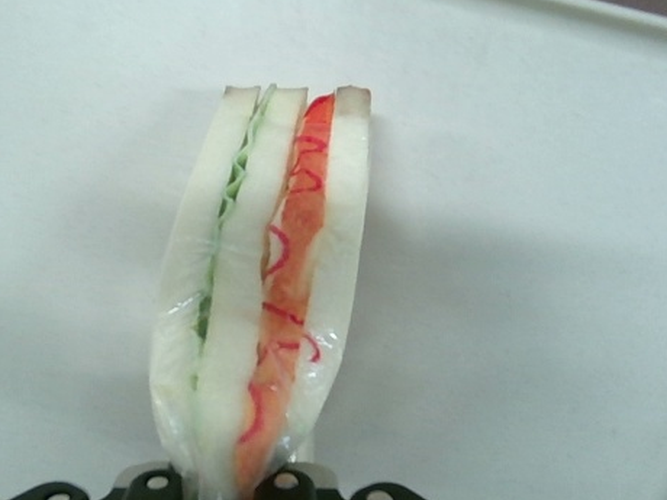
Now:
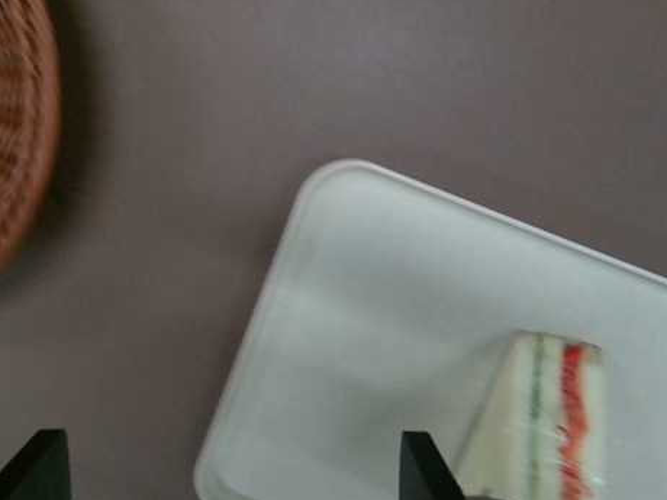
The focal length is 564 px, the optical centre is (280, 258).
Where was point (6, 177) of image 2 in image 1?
out of view
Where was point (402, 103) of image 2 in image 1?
out of view
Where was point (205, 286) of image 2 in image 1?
out of view
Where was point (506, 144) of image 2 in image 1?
out of view
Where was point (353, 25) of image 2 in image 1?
out of view
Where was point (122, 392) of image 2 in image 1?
out of view
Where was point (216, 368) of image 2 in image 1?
out of view
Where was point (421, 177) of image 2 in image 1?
out of view
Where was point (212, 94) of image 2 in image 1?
out of view
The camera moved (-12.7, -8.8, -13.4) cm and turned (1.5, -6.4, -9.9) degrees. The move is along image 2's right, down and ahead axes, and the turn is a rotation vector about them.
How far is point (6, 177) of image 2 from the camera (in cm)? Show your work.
In image 1: out of view, so can't triangulate
Estimated depth ≈ 35.5 cm
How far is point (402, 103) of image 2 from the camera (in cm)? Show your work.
In image 1: out of view, so can't triangulate
Estimated depth ≈ 32.3 cm
